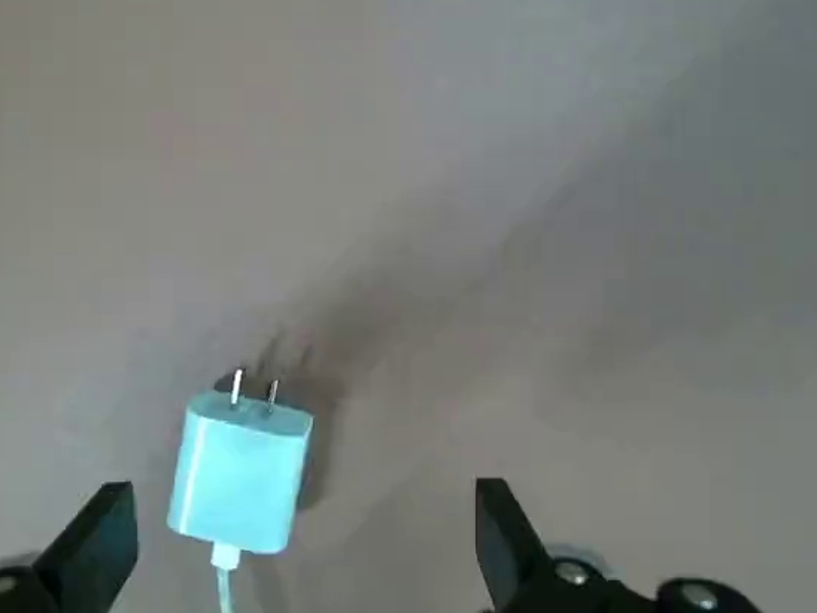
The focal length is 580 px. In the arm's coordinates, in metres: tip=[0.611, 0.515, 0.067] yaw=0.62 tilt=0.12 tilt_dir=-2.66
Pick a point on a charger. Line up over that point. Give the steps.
Charger: at (242, 454)
Going straight down, the gripper lands at: (337, 416)
Error right in the image ~ -0.028 m
Error up in the image ~ -0.005 m
Image right, in the arm's axes = (cos(yaw), sin(yaw)) = (cos(0.62), sin(0.62)) = (0.814, 0.581)
Image up, in the arm's axes = (-sin(yaw), cos(yaw)) = (-0.581, 0.814)
Move = error right * image right + error up * image up = -0.028 * (0.814, 0.581) + (-0.005) * (-0.581, 0.814) = (-0.020, -0.020) m
New position = tip + move = (0.611, 0.515) + (-0.020, -0.020) = (0.591, 0.495) m
Length of the move = sqrt((-0.020)**2 + (-0.020)**2) = 0.028 m
Lined up before the move (within 0.02 m)? 0.028 >= 0.02, so no
